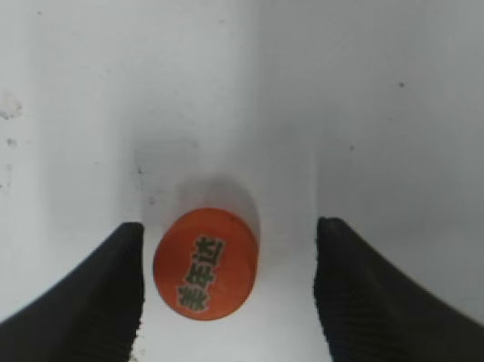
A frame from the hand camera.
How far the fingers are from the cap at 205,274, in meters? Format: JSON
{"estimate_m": 0.008}
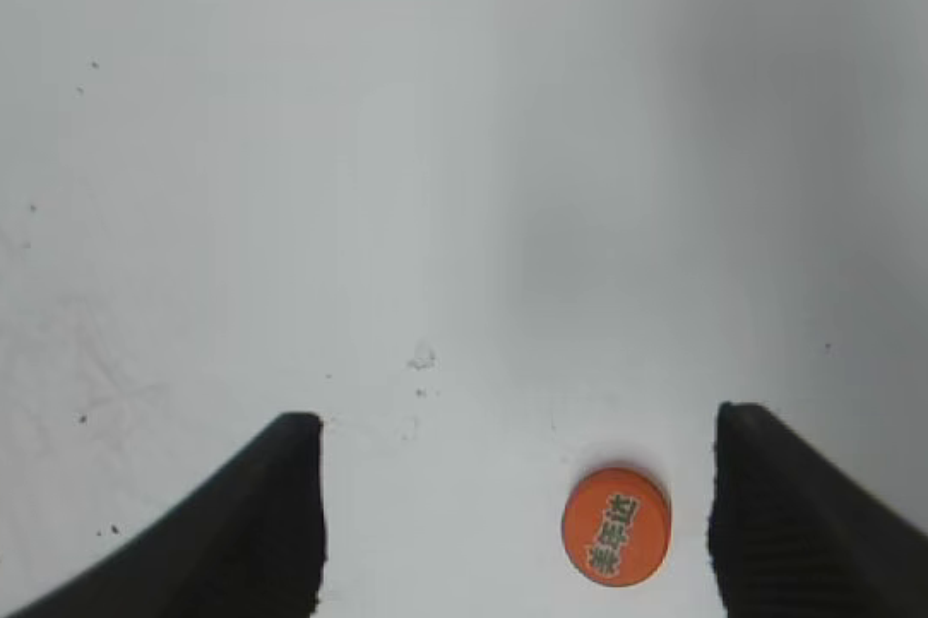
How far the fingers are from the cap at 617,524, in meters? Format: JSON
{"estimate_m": 0.109}
